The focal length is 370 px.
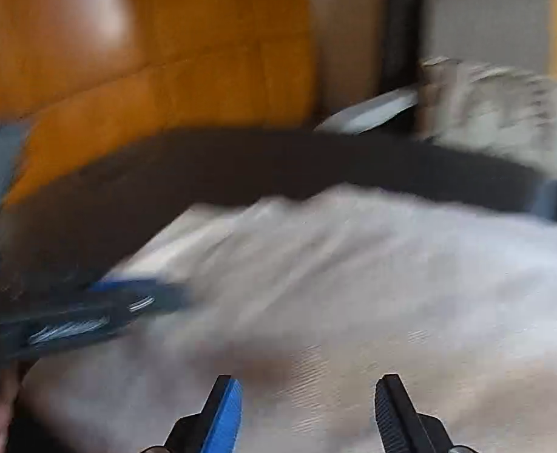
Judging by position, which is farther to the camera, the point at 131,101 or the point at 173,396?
the point at 131,101

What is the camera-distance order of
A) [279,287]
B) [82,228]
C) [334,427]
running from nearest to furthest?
[334,427]
[279,287]
[82,228]

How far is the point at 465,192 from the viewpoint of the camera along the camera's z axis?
354 mm

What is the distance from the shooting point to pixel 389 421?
8.9cm

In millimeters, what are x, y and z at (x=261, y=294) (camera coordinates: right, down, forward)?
(-10, 39, 213)

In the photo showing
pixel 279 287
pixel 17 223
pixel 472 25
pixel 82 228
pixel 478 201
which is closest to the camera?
pixel 279 287

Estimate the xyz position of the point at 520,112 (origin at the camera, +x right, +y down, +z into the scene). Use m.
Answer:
(0.542, -0.288, 0.702)

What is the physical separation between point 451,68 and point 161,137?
72.7 centimetres

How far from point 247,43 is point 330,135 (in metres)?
0.784

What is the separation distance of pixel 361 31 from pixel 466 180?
1.158 metres

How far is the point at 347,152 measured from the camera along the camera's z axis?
0.492 meters

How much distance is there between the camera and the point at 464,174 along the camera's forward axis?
0.393 metres

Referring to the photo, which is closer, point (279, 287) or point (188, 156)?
point (279, 287)

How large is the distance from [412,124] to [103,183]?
0.766 meters

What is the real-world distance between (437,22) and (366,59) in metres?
0.445

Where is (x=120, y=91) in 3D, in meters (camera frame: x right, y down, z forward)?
(-0.411, -0.364, 0.874)

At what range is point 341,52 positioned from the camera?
138.9 cm

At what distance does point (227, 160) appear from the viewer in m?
0.546

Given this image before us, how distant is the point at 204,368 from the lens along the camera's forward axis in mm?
177

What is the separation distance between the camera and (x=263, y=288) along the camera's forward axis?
0.714 ft

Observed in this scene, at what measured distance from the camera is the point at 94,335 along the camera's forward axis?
0.137m

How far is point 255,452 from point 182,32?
1099 mm

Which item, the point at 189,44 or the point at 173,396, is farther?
the point at 189,44
